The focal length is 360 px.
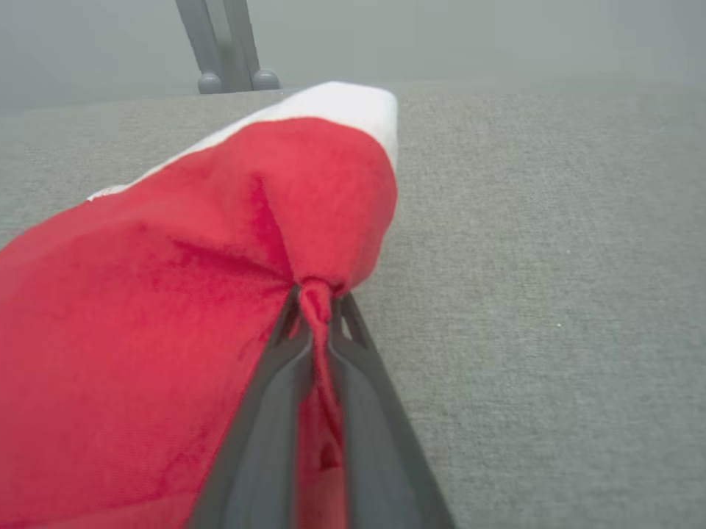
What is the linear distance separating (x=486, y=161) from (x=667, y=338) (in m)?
0.123

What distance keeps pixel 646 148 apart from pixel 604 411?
178 mm

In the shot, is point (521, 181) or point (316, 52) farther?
point (316, 52)

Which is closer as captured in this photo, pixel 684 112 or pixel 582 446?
pixel 582 446

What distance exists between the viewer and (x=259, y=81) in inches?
21.55

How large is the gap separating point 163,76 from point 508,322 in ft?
2.007

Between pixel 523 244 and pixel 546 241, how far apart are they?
12mm

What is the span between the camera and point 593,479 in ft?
0.442

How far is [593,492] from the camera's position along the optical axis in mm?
132

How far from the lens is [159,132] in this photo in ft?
0.798

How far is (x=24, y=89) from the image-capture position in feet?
1.705

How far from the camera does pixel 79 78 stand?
52.0cm

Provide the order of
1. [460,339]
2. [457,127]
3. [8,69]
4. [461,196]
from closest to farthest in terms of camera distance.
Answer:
[460,339]
[461,196]
[457,127]
[8,69]

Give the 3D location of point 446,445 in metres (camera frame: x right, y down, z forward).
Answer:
(0.033, 0.066, 0.137)

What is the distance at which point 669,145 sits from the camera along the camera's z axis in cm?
24.3

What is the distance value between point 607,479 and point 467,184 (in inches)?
5.78

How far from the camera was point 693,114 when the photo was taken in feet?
0.879

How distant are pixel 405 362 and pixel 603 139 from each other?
202mm

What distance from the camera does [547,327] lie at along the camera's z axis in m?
0.165

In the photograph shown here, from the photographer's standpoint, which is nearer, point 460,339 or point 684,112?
point 460,339

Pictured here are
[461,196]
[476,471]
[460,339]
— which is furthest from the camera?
[461,196]

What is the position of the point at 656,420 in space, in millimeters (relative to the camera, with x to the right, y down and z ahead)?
(114, 59, 147)

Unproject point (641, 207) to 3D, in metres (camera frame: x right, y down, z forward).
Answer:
(0.153, -0.030, 0.208)
